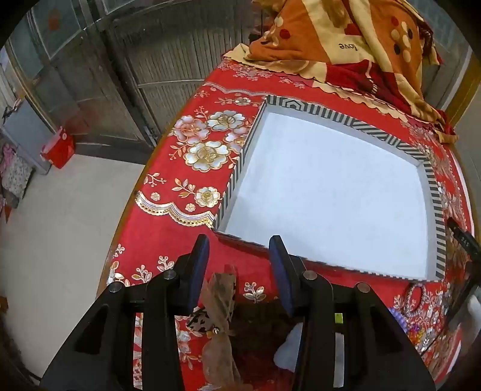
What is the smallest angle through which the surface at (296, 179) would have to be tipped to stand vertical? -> 90°
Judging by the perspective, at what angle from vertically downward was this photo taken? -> 26°
